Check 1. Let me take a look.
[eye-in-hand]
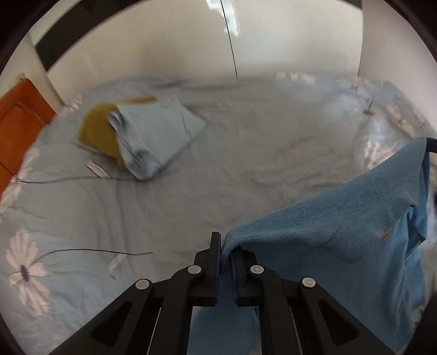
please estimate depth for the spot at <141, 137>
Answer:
33.1 cm.
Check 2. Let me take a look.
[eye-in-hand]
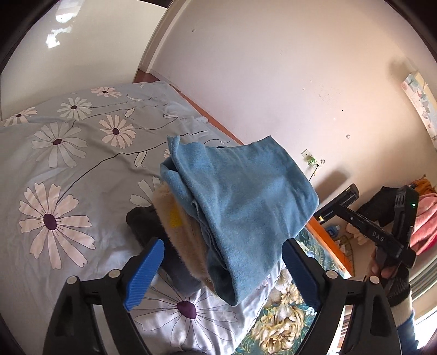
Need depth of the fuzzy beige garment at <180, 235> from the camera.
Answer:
22.0 cm.
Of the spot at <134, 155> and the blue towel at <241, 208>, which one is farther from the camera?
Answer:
The spot at <134, 155>.
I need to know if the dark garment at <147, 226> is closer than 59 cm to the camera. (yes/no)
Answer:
Yes.
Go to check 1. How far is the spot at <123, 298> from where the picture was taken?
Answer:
5.2 cm.
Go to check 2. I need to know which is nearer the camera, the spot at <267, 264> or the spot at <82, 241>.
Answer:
The spot at <267, 264>.
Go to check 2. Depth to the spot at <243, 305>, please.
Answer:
34.9 cm.
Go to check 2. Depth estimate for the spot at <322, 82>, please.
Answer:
132.6 cm.
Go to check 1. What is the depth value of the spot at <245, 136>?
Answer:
41.3 cm.
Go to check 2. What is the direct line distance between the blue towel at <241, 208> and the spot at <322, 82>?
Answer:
197.5 cm.
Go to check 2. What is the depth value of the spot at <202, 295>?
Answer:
31.9 cm.
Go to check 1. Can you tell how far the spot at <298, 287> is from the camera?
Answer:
6.3 cm.
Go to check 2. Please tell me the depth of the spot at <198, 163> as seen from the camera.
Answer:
22.8 cm.
